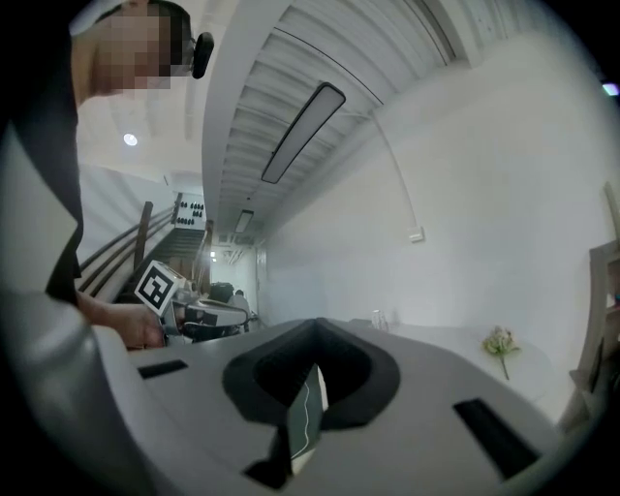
depth of the point at (208, 194)
Use a full sentence.
The camera's distance to the point at (208, 194) comes out to 1.952 m.
Where along the depth axis is the point at (368, 270), counting from the camera? Tell me briefly.
The scene depth at the point at (368, 270) is 1.112 m.
The point at (403, 295) and the point at (370, 197): which of them is farther from the lens? Answer in a sentence.
Of the two, the point at (403, 295) and the point at (370, 197), the farther is the point at (370, 197).
The point at (270, 294) vs the point at (437, 314): is the first one nearer the camera?
No
How distant is the point at (368, 270) from the point at (387, 232)? Answer in a sentence.
The distance from the point at (387, 232) to the point at (368, 270) is 0.335 m.
Measure the point at (437, 314) to the point at (208, 194), straight line. Answer in a sentence.
The 3D distance between the point at (437, 314) and the point at (208, 194) comes to 2.967 m.
